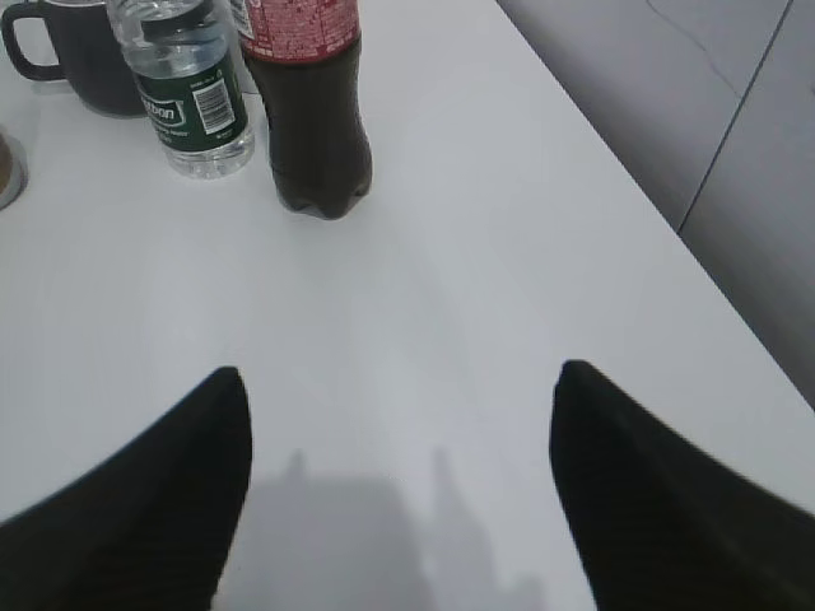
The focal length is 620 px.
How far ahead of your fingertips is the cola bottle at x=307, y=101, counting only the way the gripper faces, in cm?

approximately 21.5 centimetres

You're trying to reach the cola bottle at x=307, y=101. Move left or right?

left

